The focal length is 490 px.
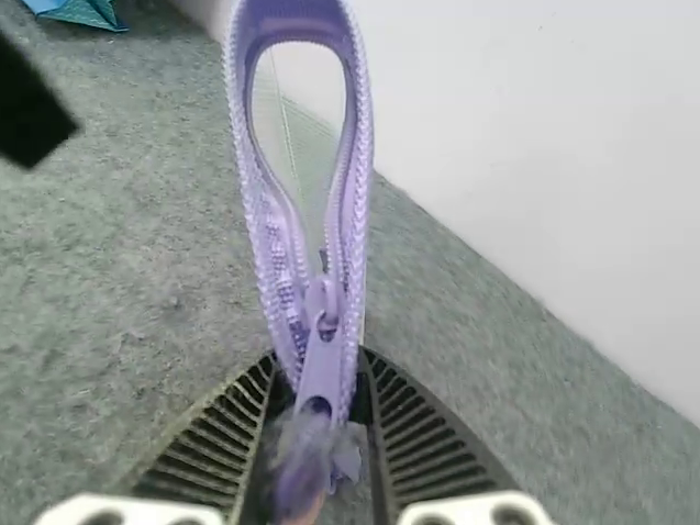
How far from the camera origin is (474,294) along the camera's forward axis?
1.362 ft

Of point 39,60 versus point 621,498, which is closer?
point 621,498

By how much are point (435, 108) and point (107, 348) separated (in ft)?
1.058

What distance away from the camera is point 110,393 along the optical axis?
25.9 cm

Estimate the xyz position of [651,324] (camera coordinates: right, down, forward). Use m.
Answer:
(0.248, 0.051, 0.405)

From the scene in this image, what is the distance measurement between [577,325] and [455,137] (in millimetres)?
200

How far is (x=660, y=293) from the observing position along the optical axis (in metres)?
0.393

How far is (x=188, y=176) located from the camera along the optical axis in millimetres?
385

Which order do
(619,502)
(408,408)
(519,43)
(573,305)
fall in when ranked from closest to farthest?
(408,408) < (619,502) < (519,43) < (573,305)

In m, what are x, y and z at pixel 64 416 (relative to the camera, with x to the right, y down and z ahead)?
(-0.139, 0.075, 0.244)

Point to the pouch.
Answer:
(301, 164)

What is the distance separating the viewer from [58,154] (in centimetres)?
35.3

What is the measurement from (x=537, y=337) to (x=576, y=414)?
0.220ft

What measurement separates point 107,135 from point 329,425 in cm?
35.2

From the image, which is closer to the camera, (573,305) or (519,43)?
(519,43)

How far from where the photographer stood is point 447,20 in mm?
403

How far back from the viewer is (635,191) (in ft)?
1.232

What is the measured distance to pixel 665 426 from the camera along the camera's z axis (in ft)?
1.286
